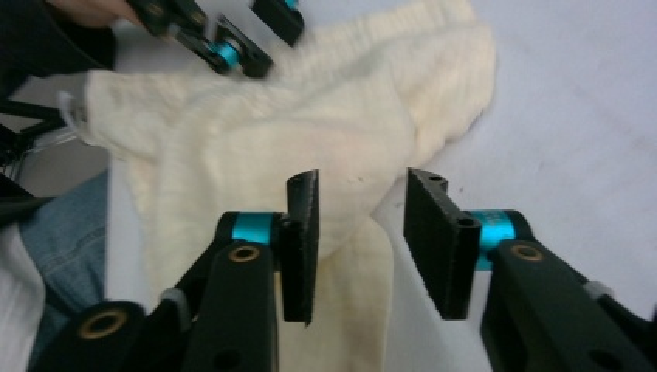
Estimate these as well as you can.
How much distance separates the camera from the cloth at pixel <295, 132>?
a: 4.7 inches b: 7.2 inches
b
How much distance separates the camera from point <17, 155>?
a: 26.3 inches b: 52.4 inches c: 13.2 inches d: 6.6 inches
b
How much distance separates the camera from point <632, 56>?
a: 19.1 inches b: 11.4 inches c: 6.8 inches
c
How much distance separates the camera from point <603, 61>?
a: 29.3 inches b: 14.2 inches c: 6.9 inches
c
